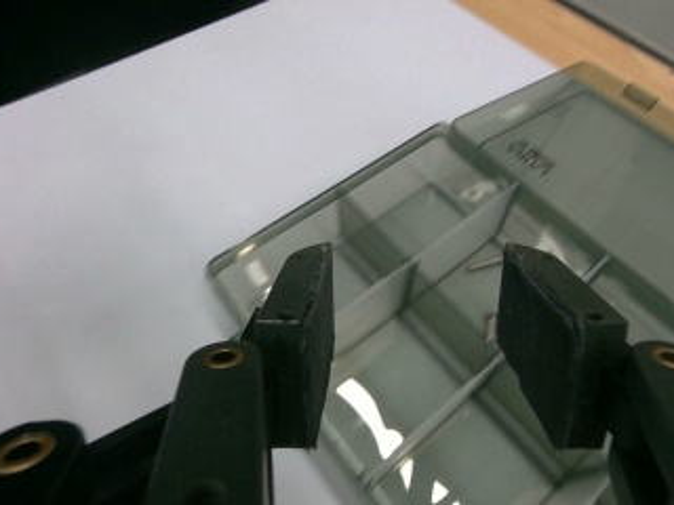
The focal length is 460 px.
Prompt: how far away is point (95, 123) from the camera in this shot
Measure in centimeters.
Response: Somewhere near 28.7 centimetres.

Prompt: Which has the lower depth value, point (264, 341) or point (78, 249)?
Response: Looks like point (264, 341).

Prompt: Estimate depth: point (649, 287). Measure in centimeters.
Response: About 16.6 centimetres from the camera.

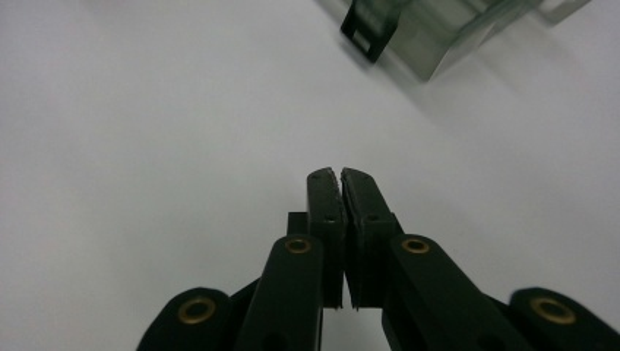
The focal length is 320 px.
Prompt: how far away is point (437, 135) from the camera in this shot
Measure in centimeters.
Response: Somewhere near 16.1 centimetres.

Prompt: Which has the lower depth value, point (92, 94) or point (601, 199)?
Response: Looks like point (601, 199).

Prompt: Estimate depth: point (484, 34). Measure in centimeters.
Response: About 15.1 centimetres from the camera.

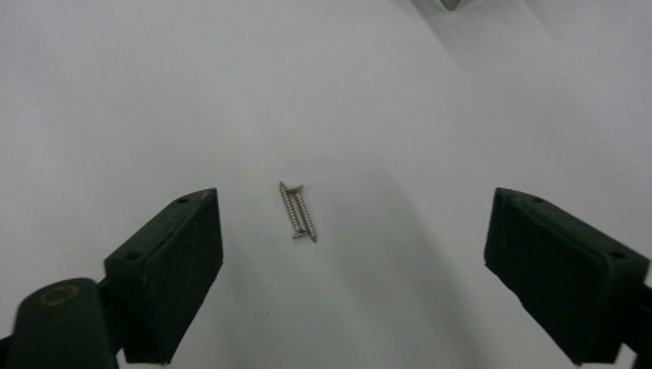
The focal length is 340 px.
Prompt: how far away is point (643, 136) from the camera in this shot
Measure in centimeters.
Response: Somewhere near 15.2 centimetres.

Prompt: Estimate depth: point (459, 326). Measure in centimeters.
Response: About 13.9 centimetres from the camera.

